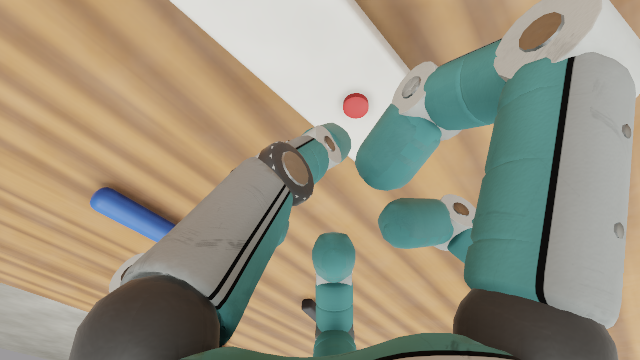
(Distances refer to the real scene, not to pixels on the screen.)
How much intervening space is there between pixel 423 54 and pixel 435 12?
24mm

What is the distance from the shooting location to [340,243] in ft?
0.413

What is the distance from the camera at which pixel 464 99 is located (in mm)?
70

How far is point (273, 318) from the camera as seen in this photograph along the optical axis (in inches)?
21.65

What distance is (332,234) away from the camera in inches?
5.08

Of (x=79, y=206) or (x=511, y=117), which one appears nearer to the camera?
(x=511, y=117)

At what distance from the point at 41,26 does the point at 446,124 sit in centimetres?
25.5

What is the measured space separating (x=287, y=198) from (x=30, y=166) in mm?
349

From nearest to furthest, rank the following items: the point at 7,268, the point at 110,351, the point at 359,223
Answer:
the point at 110,351
the point at 359,223
the point at 7,268

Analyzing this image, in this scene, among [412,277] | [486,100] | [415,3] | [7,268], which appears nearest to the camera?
[486,100]

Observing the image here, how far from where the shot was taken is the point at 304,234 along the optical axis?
0.352 m

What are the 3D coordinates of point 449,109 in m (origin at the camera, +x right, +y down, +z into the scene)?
(0.030, -0.017, 0.075)

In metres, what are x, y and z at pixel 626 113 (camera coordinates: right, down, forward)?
(0.045, -0.010, 0.046)

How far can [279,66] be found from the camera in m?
0.186

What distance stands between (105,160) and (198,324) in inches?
11.92

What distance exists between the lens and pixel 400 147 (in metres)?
0.086

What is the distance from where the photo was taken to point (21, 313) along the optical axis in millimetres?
3351

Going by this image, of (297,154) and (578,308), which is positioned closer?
(578,308)

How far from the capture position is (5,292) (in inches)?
115.40

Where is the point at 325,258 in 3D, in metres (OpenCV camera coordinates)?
(0.002, 0.031, 0.124)

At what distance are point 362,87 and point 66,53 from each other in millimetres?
199

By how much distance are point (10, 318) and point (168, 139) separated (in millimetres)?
4881

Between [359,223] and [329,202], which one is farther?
[359,223]
